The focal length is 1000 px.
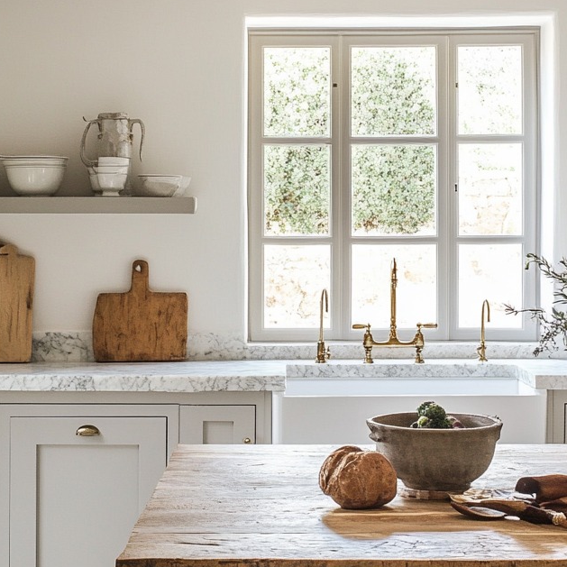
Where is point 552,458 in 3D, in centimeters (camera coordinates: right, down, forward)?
(62, 40, 232)

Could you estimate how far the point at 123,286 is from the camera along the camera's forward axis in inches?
160

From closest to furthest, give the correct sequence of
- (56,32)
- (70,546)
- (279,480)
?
(279,480) → (70,546) → (56,32)

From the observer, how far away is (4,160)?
389cm

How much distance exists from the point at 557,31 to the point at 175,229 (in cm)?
175

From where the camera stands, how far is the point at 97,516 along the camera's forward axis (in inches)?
136

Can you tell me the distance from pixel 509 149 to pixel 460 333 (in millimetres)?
819

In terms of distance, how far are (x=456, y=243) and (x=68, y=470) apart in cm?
190

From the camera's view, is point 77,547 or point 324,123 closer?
point 77,547

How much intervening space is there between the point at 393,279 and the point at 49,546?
5.60 ft

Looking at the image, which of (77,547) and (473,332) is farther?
(473,332)

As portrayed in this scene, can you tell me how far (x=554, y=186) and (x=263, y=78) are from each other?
1.30 m

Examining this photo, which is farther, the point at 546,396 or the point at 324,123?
the point at 324,123

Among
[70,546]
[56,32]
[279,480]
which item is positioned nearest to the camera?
[279,480]

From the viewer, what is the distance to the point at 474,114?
431 cm

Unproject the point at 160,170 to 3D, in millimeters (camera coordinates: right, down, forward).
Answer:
(-500, -459, 4083)

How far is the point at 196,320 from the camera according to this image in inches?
161

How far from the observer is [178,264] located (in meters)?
4.09

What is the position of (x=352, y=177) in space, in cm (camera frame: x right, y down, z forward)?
(30, -46, 430)

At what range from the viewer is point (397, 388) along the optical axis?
404 centimetres

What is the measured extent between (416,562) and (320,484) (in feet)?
1.42

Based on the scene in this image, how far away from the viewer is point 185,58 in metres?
4.07

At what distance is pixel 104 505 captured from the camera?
3448mm
